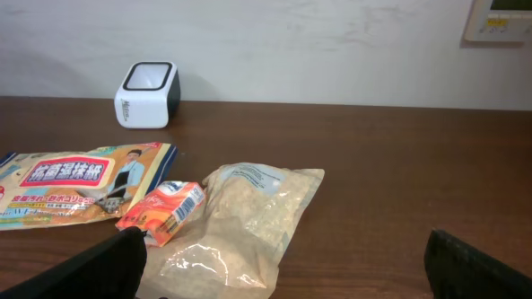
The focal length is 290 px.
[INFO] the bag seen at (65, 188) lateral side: left
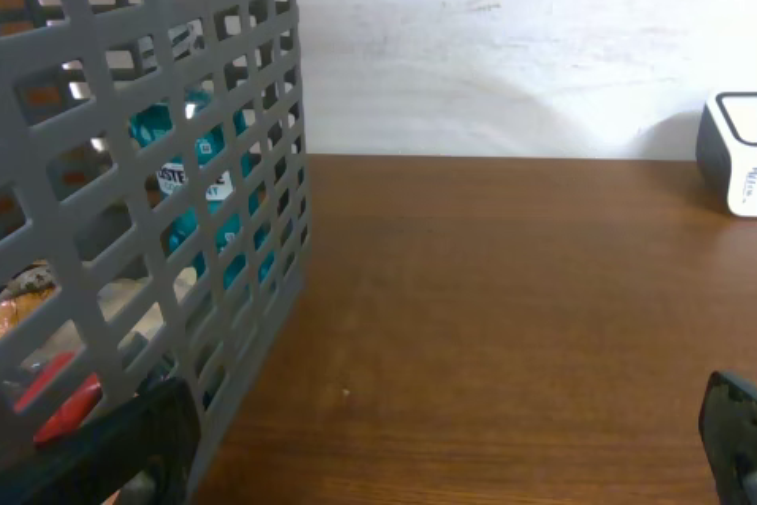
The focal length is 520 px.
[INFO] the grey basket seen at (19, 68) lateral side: left
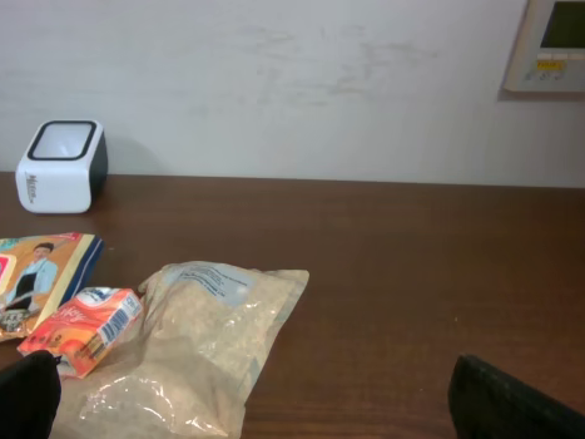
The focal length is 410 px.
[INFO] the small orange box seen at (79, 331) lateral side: left
